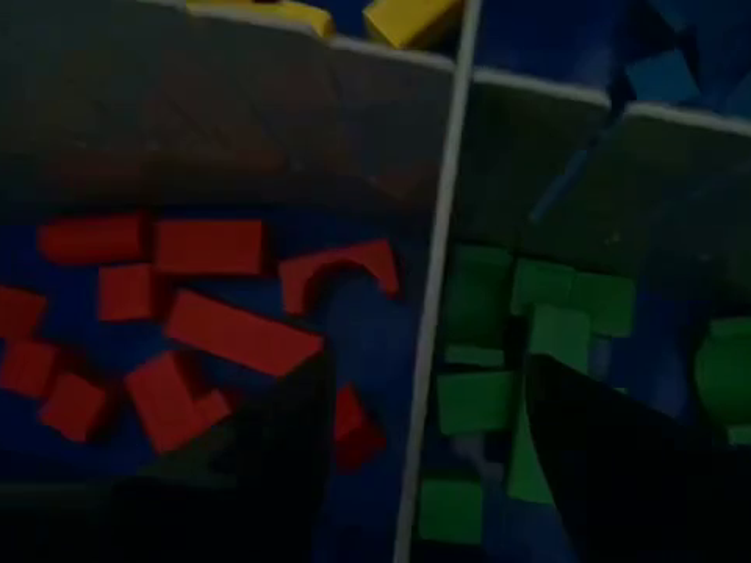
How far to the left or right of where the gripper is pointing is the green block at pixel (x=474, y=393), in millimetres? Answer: About 32 mm to the right.
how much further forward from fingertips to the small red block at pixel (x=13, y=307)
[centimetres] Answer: 18.1 cm ahead.
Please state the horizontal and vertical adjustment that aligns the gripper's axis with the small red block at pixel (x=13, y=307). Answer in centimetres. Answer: You'd move 23.7 cm to the left and 5.9 cm down.
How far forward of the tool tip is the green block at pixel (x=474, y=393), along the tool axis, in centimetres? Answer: 12.2 cm in the pointing direction.
